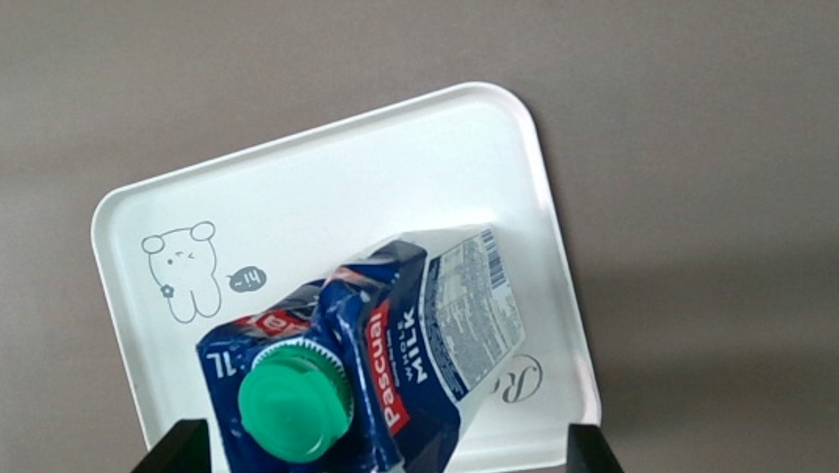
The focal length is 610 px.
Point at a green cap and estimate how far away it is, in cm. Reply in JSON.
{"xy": [296, 404], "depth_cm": 16.5}
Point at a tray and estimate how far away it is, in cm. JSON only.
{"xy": [254, 223], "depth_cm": 39.0}
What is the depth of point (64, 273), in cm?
43.7
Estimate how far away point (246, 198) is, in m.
0.390
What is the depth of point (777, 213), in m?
0.309
